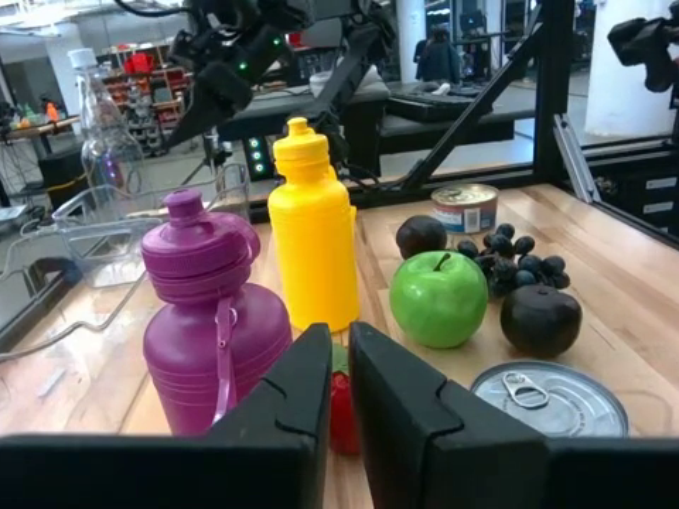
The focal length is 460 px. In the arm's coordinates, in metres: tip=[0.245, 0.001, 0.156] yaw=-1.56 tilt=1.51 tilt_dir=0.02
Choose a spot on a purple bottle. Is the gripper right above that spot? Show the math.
Purple bottle: at (217, 337)
Spot straight below the gripper: below the picture
Offset right in the picture ≈ -0.051 m
Offset up in the picture ≈ 0.074 m
Picture right, in the arm's axes = (cos(yaw), sin(yaw)) = (cos(-1.56), sin(-1.56)) = (0.011, -1.000)
Picture up, in the arm's axes = (-sin(yaw), cos(yaw)) = (1.000, 0.011)
Move = offset right × picture right + offset up × picture up = -0.051 × (0.011, -1.000) + 0.074 × (1.000, 0.011) = (0.073, 0.052) m
Goal = tip + move = (0.245, 0.001) + (0.073, 0.052) = (0.318, 0.053) m
Length of the move = √(0.073² + 0.052²) = 0.090 m
Lined up (within 0.02 m)? 0.090 ≥ 0.02, so no
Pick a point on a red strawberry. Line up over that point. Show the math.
Red strawberry: at (343, 424)
Spot straight below the gripper: below the picture
Offset right in the picture ≈ -0.006 m
Offset up in the picture ≈ 0.129 m
Picture right, in the arm's axes = (cos(yaw), sin(yaw)) = (cos(-1.56), sin(-1.56)) = (0.011, -1.000)
Picture up, in the arm's axes = (-sin(yaw), cos(yaw)) = (1.000, 0.011)
Move = offset right × picture right + offset up × picture up = -0.006 × (0.011, -1.000) + 0.129 × (1.000, 0.011) = (0.129, 0.007) m
Goal = tip + move = (0.245, 0.001) + (0.129, 0.007) = (0.374, 0.008) m
Length of the move = √(0.129² + 0.007²) = 0.129 m
Lined up before moving (within 0.02 m)? 0.129 ≥ 0.02, so no
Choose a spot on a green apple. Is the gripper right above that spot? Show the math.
Green apple: at (440, 294)
Spot straight below the gripper: below the picture
Offset right in the picture ≈ 0.083 m
Offset up in the picture ≈ 0.225 m
Picture right, in the arm's axes = (cos(yaw), sin(yaw)) = (cos(-1.56), sin(-1.56)) = (0.011, -1.000)
Picture up, in the arm's axes = (-sin(yaw), cos(yaw)) = (1.000, 0.011)
Move = offset right × picture right + offset up × picture up = 0.083 × (0.011, -1.000) + 0.225 × (1.000, 0.011) = (0.226, -0.081) m
Goal = tip + move = (0.245, 0.001) + (0.226, -0.081) = (0.471, -0.080) m
Length of the move = √(0.226² + (-0.081)²) = 0.240 m
Lined up (within 0.02 m)? 0.240 ≥ 0.02, so no
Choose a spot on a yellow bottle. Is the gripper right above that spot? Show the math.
Yellow bottle: at (311, 211)
Spot straight below the gripper: below the picture
Offset right in the picture ≈ -0.008 m
Offset up in the picture ≈ 0.275 m
Picture right, in the arm's axes = (cos(yaw), sin(yaw)) = (cos(-1.56), sin(-1.56)) = (0.011, -1.000)
Picture up, in the arm's axes = (-sin(yaw), cos(yaw)) = (1.000, 0.011)
Move = offset right × picture right + offset up × picture up = -0.008 × (0.011, -1.000) + 0.275 × (1.000, 0.011) = (0.275, 0.011) m
Goal = tip + move = (0.245, 0.001) + (0.275, 0.011) = (0.520, 0.012) m
Length of the move = √(0.275² + 0.011²) = 0.275 m
Lined up (within 0.02 m)? 0.275 ≥ 0.02, so no
